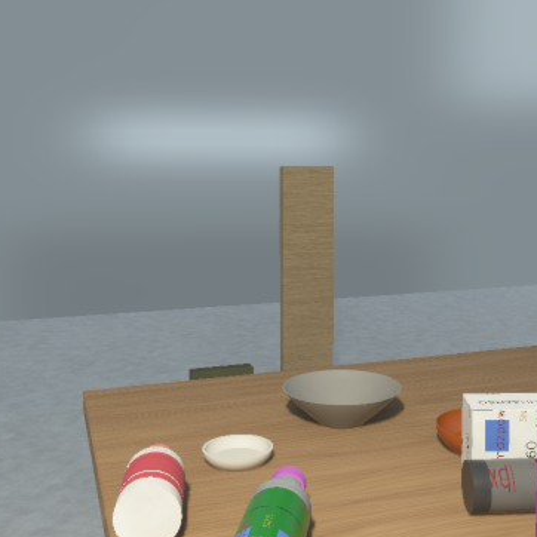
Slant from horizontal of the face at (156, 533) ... 90 deg
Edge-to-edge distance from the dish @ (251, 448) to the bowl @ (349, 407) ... 6 centimeters
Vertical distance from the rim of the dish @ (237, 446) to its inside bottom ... 1 centimeter
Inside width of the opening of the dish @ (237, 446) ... 6 centimeters
